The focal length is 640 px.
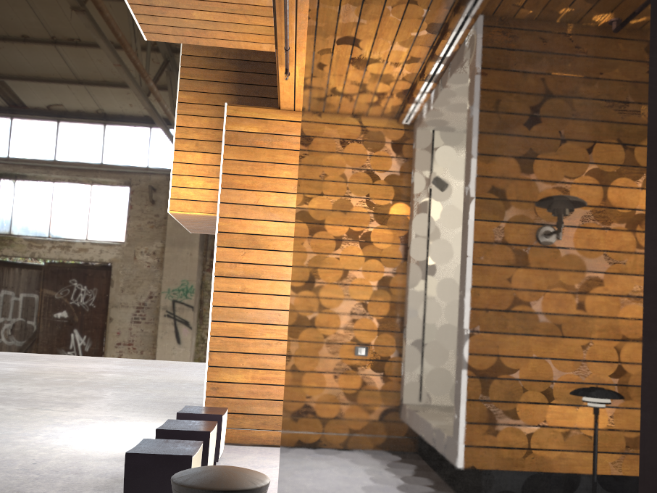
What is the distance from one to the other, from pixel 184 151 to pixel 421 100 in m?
6.01

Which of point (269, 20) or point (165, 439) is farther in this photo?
point (269, 20)

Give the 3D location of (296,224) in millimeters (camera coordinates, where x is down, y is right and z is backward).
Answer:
(-46, -66, -1348)

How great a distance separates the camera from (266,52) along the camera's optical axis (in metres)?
7.28

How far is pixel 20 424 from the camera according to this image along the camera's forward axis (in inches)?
240

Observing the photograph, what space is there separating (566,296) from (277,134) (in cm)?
486

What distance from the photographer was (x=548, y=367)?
1.34m

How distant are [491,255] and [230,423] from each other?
4.70 m

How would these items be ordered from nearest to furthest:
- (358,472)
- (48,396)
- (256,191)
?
(358,472) < (256,191) < (48,396)

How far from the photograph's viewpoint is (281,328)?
18.9 feet

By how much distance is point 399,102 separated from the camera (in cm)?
139

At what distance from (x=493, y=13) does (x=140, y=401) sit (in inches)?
304

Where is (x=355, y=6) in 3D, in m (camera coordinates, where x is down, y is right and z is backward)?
(-0.52, 0.06, -1.41)

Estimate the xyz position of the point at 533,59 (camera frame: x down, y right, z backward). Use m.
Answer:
(-0.41, 0.45, -1.42)

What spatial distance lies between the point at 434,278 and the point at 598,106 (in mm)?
531

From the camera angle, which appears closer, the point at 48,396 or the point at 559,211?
the point at 559,211

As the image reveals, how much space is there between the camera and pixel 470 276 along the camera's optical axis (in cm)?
136

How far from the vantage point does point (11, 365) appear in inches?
480

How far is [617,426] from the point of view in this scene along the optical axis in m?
1.34

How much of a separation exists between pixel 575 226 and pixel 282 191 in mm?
4646

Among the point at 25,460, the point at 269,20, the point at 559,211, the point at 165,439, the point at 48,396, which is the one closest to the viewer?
the point at 559,211

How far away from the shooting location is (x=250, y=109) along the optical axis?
5.98 meters
